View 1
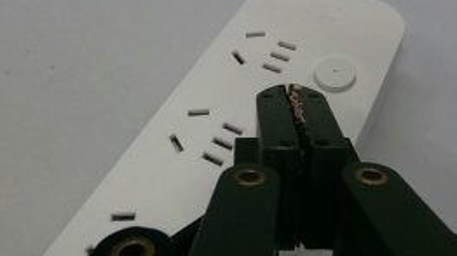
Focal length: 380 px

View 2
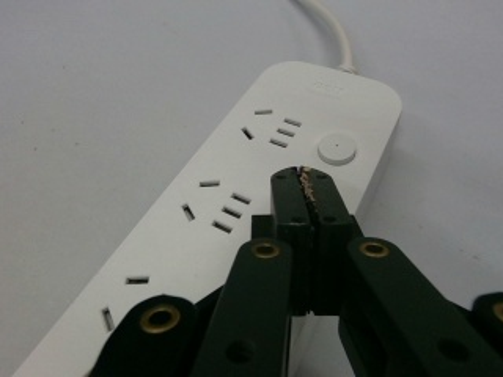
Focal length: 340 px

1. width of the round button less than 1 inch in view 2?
Yes
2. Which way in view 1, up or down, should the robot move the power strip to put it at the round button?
Up
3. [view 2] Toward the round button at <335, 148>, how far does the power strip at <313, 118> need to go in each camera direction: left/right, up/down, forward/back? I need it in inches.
0.3 inches to the right, 0.6 inches down, 0.5 inches back
